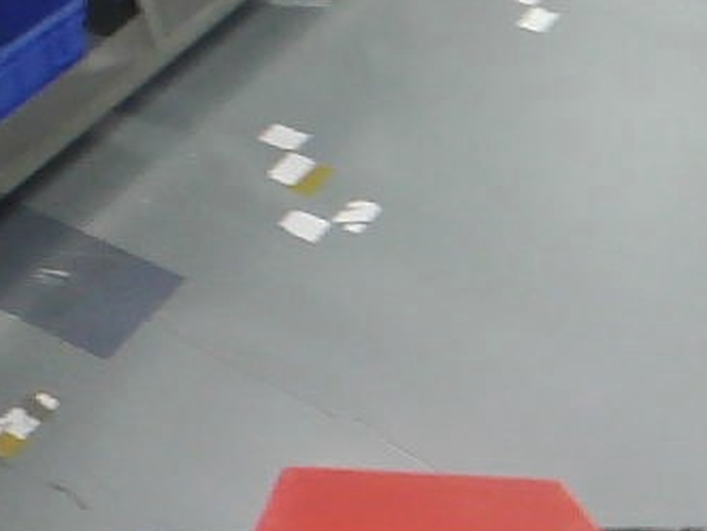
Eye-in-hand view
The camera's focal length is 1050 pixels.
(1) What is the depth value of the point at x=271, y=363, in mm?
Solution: around 1412 millimetres
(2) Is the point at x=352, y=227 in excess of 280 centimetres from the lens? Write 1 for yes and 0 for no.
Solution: 0
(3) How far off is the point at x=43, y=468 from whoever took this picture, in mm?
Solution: around 1357 millimetres
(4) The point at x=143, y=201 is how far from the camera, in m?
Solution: around 1.890 metres
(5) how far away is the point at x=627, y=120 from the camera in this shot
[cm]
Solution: around 146.4 centimetres
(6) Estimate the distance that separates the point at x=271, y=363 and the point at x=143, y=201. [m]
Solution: around 0.595 metres
